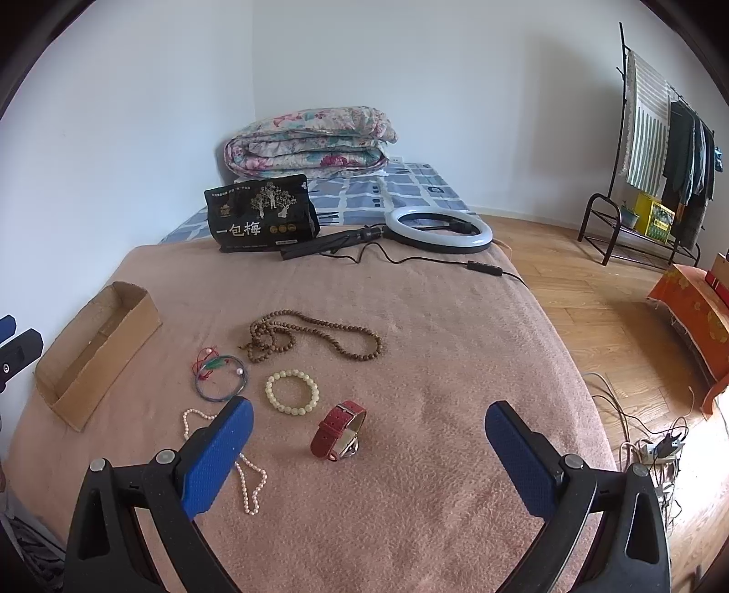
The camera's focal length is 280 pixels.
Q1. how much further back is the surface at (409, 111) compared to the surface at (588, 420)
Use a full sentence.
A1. The distance from the camera to the surface at (409, 111) exceeds that to the surface at (588, 420) by 37in.

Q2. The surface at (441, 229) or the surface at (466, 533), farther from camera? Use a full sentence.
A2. Of the pair the surface at (441, 229) and the surface at (466, 533), the one farther out is the surface at (441, 229).

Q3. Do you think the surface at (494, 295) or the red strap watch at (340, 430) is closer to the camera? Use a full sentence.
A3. From the camera's viewpoint, the closer of the surface at (494, 295) and the red strap watch at (340, 430) is the red strap watch at (340, 430).

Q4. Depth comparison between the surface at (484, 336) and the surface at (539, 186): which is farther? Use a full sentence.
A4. Comparing how far the surface at (484, 336) and the surface at (539, 186) are from the camera, the farther is the surface at (539, 186).

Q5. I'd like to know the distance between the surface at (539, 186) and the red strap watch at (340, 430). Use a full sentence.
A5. The Euclidean distance from the surface at (539, 186) to the red strap watch at (340, 430) measures 73in.

